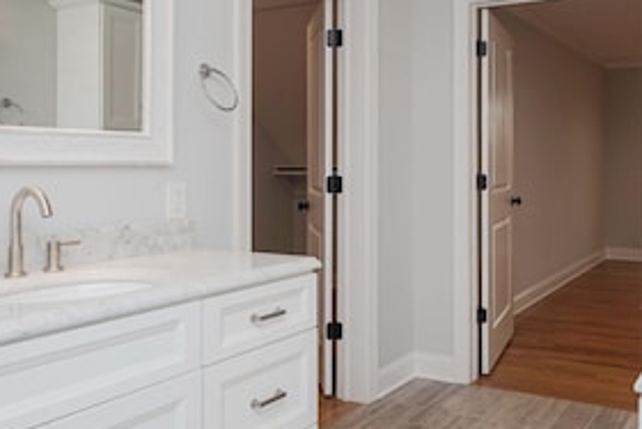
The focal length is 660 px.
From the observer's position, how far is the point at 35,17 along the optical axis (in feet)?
6.03

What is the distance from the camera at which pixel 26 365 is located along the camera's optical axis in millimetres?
1308

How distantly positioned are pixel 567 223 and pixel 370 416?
375cm

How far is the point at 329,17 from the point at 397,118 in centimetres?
61

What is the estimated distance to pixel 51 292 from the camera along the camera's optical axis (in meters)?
1.72

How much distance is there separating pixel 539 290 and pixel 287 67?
2782 mm

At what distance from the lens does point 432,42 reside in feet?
11.1

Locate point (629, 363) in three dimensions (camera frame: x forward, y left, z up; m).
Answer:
(3.62, -1.79, -0.86)

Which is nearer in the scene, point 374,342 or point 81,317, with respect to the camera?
point 81,317

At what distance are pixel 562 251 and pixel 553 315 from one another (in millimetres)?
1284

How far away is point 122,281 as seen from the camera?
1768 millimetres

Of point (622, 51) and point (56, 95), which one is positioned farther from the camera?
point (622, 51)

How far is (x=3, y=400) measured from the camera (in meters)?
1.28

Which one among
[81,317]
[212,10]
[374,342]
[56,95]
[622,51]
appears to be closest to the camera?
[81,317]

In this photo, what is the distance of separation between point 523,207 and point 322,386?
2446mm

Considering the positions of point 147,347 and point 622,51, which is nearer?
point 147,347

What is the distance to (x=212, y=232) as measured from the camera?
92.5 inches

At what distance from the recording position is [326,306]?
11.1 ft

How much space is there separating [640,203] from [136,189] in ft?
21.5

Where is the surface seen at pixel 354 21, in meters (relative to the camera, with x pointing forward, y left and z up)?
(3.11, -0.18, 0.94)

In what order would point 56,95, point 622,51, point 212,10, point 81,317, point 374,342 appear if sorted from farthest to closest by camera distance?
point 622,51, point 374,342, point 212,10, point 56,95, point 81,317

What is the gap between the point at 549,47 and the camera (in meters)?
5.41

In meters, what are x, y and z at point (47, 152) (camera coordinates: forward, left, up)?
(1.86, 0.70, 0.17)
